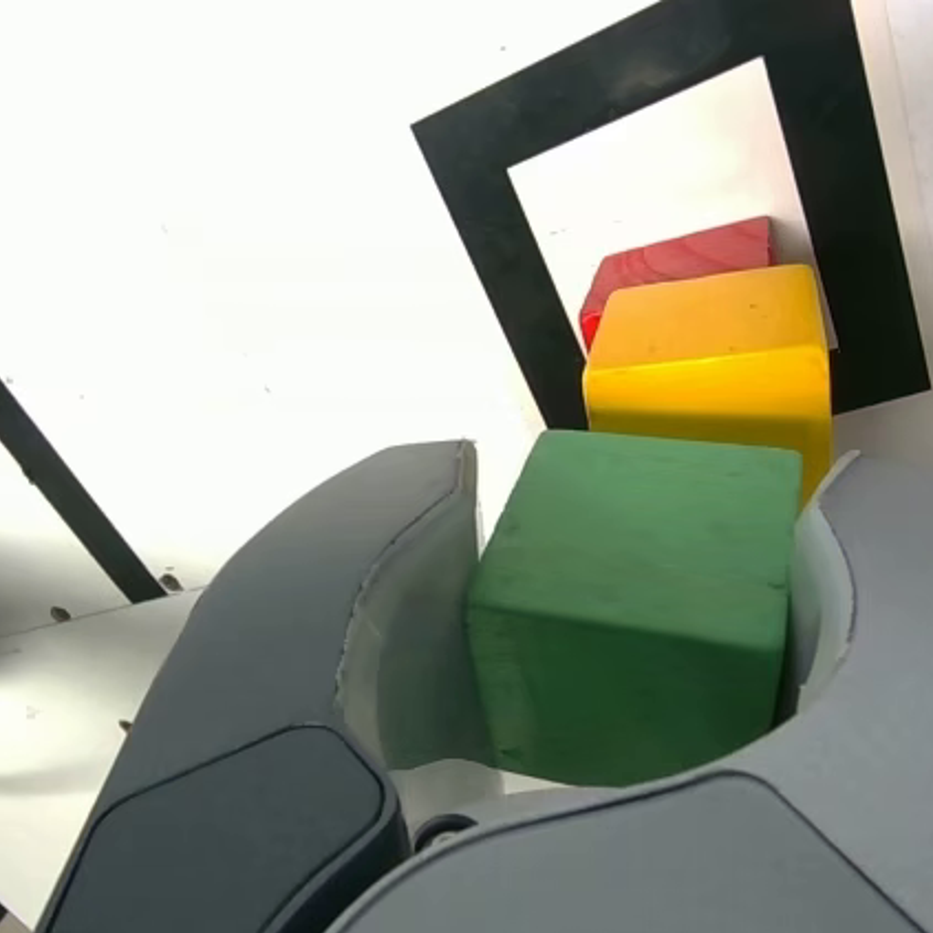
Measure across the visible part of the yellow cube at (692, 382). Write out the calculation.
Actual size ≈ 3.9 cm
Endpoints: (585, 382), (828, 382)
Apparent size = 828 − 585 = 243 px
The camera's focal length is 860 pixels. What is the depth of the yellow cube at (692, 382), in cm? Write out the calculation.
Depth = focal length × actual size ÷ apparent size = 860 × 3.9 ÷ 243 = 13.8 cm
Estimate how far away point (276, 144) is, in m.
0.219
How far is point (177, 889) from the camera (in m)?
0.064
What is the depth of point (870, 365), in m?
0.214
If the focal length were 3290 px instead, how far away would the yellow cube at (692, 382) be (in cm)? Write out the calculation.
Depth = focal length × actual size ÷ apparent size = 3290 × 3.9 ÷ 243 = 52.8 cm
